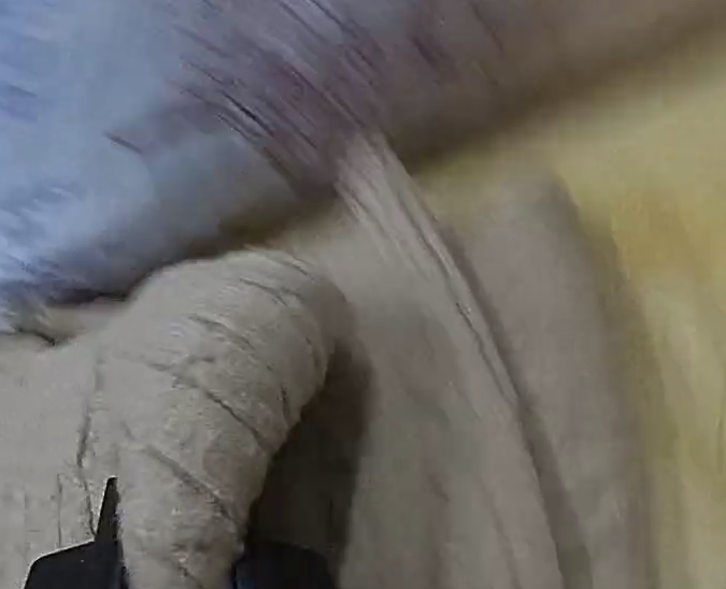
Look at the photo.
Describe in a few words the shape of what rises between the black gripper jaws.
A rounded, bent-over fold
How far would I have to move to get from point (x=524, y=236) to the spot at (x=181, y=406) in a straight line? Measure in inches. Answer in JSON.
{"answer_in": 3.5}
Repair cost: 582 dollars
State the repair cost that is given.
The repair cost is 582 dollars.
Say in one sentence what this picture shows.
A close, blurry view shows black gripper fingers around a wrinkled beige fold of cloth-like material, with bluish-white and purplish areas above and yellow on the right.
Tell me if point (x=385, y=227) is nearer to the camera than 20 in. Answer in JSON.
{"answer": true}
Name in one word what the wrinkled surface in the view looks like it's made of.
Fabric
